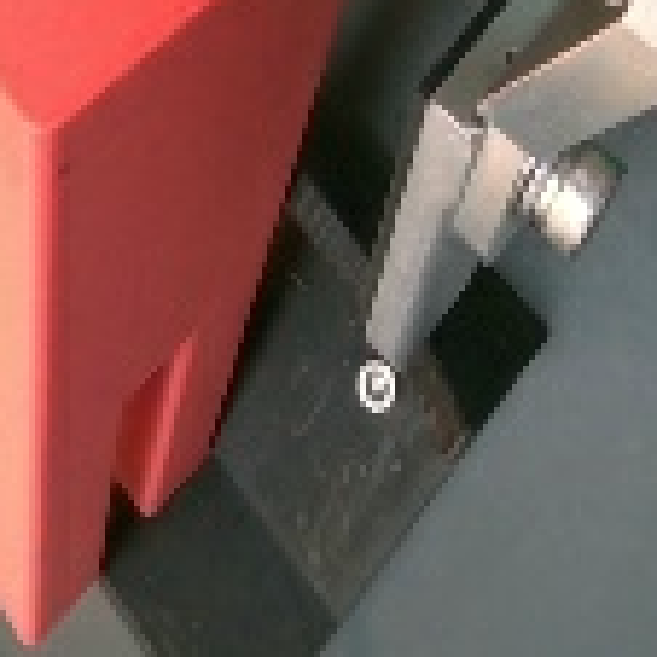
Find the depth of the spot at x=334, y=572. The spot at x=334, y=572 sits about 241 mm away.
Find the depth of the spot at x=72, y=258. The spot at x=72, y=258 sits about 115 mm away.
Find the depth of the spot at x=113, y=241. The spot at x=113, y=241 sits about 122 mm away.
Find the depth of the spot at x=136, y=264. The spot at x=136, y=264 sits about 133 mm away.
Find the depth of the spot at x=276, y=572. The spot at x=276, y=572 sits about 243 mm away.
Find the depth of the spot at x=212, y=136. The spot at x=212, y=136 sits about 129 mm away.
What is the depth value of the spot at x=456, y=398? 167 mm.
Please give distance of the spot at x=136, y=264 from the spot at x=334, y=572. I get 124 mm.
